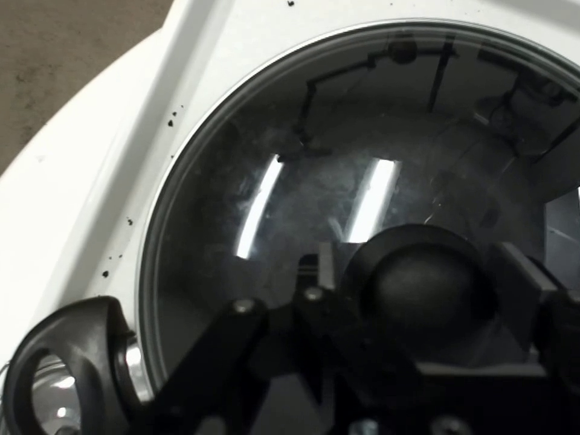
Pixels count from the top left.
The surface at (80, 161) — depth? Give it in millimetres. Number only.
351
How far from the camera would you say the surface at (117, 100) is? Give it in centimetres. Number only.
34.8
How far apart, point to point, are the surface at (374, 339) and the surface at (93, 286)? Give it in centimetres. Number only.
29.3
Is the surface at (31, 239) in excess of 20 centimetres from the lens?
yes
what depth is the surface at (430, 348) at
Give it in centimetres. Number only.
14.5
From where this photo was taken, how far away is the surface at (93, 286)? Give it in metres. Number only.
0.339
